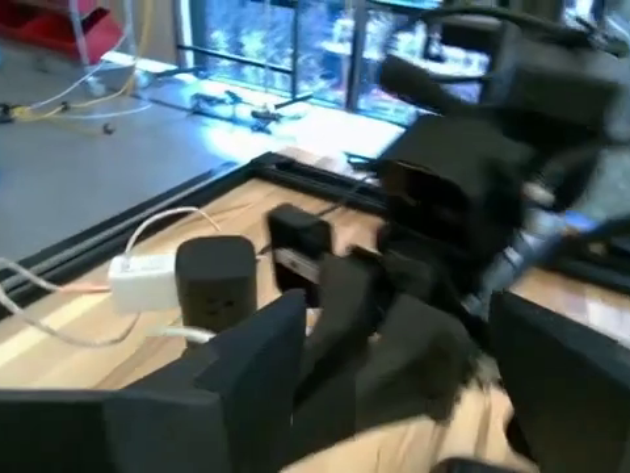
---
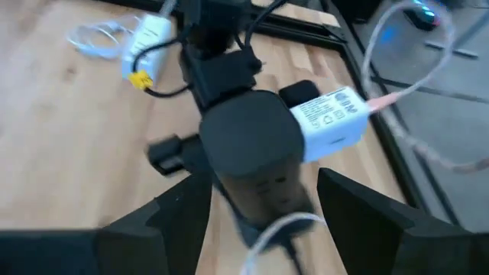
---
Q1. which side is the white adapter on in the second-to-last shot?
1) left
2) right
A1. 1

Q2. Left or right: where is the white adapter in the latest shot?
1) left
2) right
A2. 2

